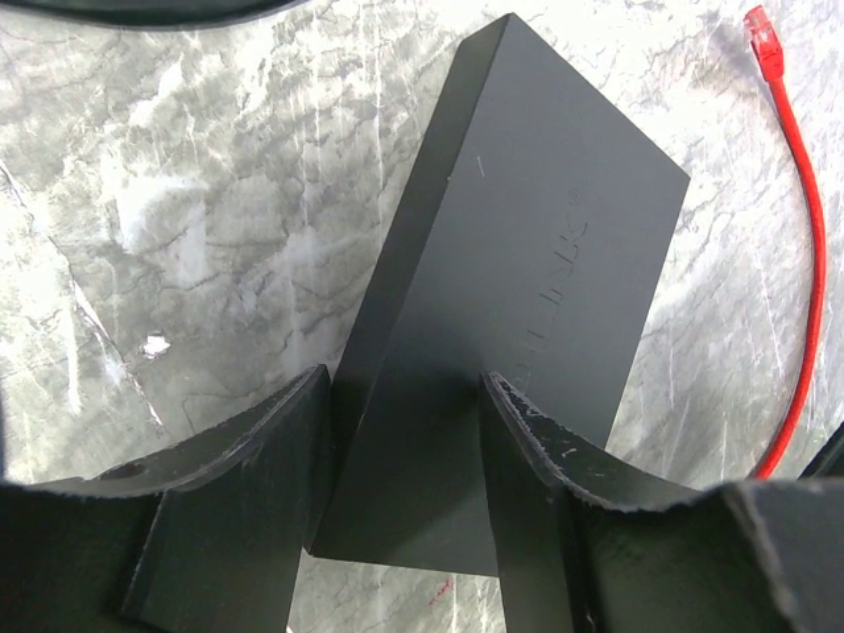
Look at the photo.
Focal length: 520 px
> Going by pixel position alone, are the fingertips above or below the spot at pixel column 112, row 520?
above
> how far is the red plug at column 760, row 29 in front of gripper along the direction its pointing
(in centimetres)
17.7
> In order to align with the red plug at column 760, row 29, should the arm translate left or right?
right
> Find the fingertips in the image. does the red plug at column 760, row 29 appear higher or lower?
higher
